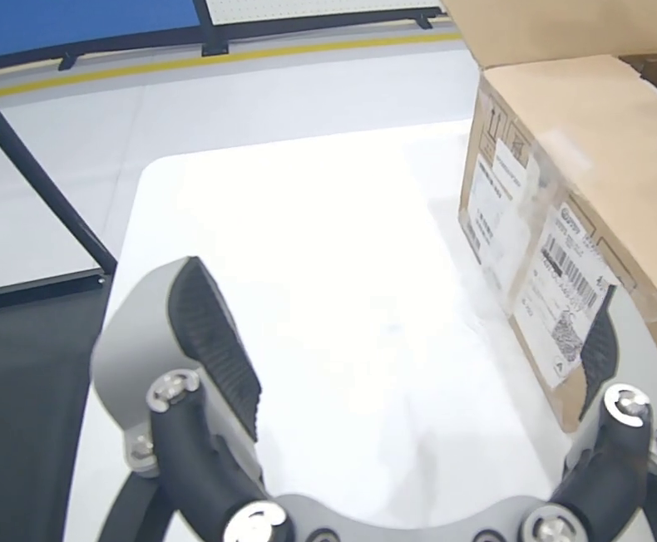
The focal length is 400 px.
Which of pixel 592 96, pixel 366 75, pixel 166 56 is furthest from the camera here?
pixel 166 56

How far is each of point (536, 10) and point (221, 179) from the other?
37.2cm

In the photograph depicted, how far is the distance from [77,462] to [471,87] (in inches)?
80.80

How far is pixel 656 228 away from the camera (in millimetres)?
172

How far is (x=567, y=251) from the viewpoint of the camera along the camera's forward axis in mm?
217

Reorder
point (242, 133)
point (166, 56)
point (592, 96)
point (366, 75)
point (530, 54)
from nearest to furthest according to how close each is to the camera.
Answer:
point (592, 96) → point (530, 54) → point (242, 133) → point (366, 75) → point (166, 56)

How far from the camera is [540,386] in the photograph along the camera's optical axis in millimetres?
285

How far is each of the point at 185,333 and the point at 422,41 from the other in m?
2.547

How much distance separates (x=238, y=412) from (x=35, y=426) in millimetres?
642

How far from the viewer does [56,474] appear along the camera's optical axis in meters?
0.545

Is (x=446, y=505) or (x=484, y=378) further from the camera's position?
(x=484, y=378)

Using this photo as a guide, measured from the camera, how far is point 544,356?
0.887 ft

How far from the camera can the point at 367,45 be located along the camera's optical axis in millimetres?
2200

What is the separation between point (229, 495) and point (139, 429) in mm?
28

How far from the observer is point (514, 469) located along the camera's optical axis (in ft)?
0.846

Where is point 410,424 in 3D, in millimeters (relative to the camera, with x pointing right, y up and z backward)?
(60, -115, -289)

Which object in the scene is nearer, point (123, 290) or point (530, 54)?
point (530, 54)

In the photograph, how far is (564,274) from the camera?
22.5 cm

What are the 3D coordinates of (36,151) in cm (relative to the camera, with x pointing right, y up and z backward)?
(-118.7, 48.6, -179.0)

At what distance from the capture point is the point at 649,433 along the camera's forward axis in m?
0.068

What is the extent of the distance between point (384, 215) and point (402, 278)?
88 millimetres

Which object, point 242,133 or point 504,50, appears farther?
point 242,133

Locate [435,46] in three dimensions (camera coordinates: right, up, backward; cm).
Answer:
(58.9, 126.9, -214.6)
